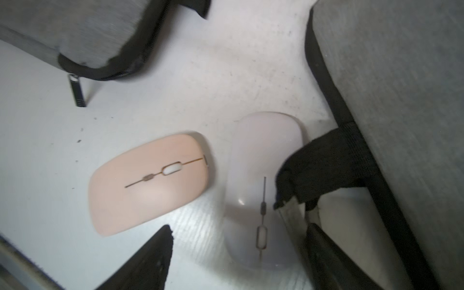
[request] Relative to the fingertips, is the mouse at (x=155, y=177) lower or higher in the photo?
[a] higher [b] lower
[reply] [a] higher
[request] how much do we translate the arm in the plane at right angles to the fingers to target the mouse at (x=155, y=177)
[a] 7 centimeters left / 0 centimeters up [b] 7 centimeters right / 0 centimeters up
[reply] [a] 7 centimeters left / 0 centimeters up
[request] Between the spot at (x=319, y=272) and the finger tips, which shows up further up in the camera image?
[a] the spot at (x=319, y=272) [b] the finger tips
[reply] [b] the finger tips
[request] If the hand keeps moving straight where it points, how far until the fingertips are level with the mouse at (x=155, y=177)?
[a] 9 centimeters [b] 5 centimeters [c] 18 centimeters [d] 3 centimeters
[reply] [b] 5 centimeters
